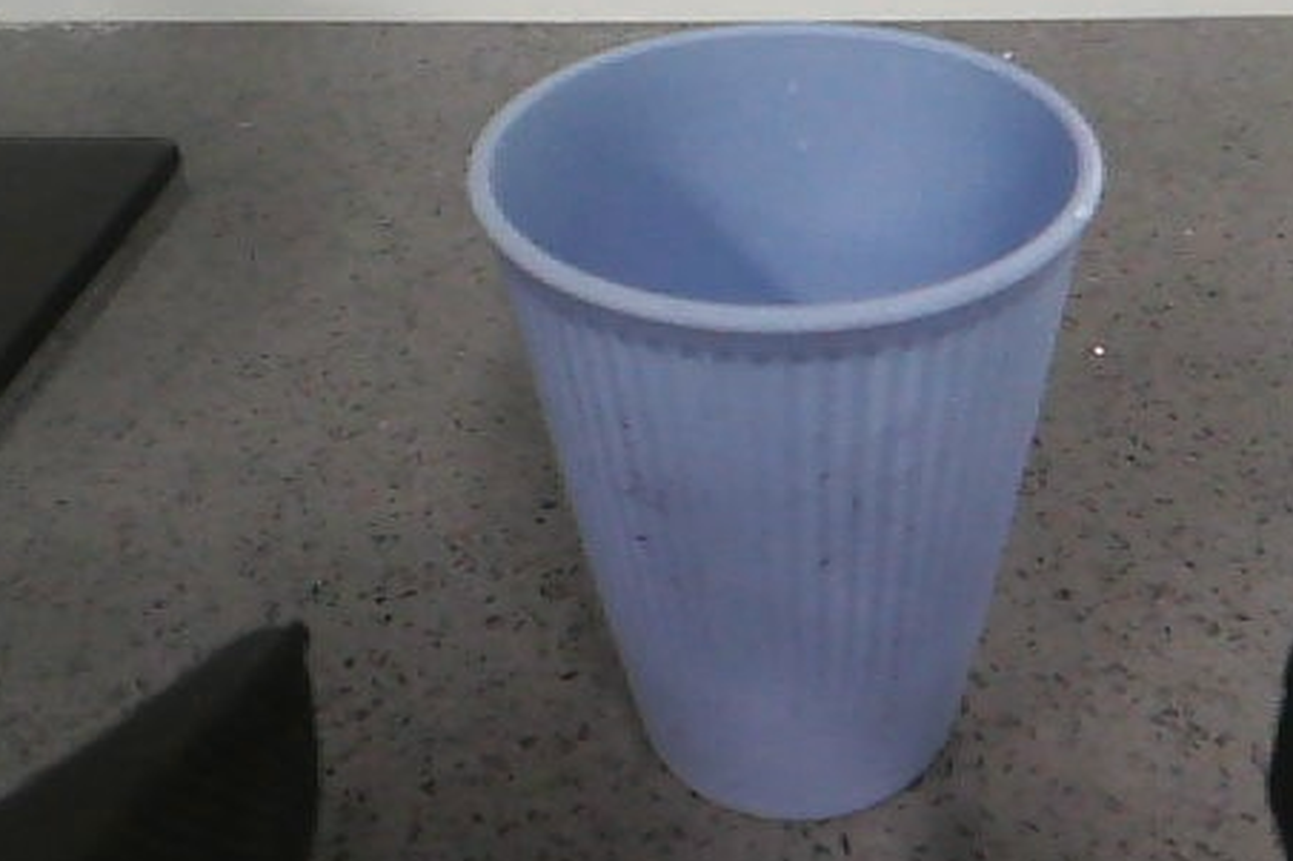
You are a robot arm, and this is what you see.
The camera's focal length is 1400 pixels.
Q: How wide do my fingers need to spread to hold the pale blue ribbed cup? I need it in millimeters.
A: 69 millimeters
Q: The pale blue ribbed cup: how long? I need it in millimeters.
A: 112 millimeters
